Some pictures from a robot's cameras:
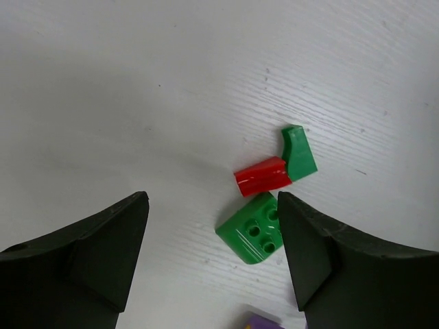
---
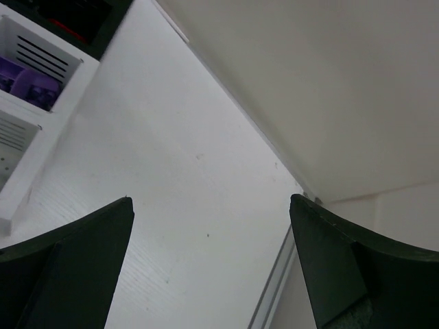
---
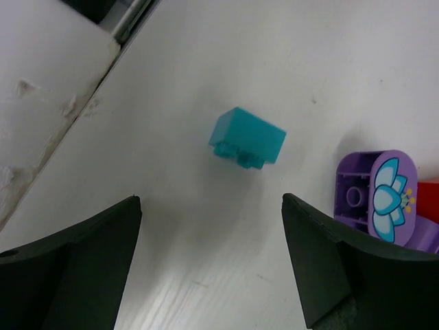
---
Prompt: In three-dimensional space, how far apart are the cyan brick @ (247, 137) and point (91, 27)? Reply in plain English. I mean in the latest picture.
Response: ~0.103 metres

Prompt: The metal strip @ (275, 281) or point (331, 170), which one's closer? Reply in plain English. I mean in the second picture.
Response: Going with the metal strip @ (275, 281).

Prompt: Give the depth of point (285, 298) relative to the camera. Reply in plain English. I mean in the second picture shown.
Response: 0.569 metres or so.

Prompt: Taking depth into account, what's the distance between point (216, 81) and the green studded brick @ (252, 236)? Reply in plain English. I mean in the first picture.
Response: It comes to 0.100 metres.

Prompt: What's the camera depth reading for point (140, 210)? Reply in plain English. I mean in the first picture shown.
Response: Maybe 0.138 metres.

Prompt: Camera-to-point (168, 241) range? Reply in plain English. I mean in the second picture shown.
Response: I'd say 0.430 metres.

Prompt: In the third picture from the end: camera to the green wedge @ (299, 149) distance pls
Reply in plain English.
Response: 0.167 metres, roughly.

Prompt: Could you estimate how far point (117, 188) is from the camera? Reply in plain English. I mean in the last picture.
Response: 0.151 metres.

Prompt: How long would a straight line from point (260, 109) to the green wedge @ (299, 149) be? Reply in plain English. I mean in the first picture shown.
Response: 0.036 metres or so.

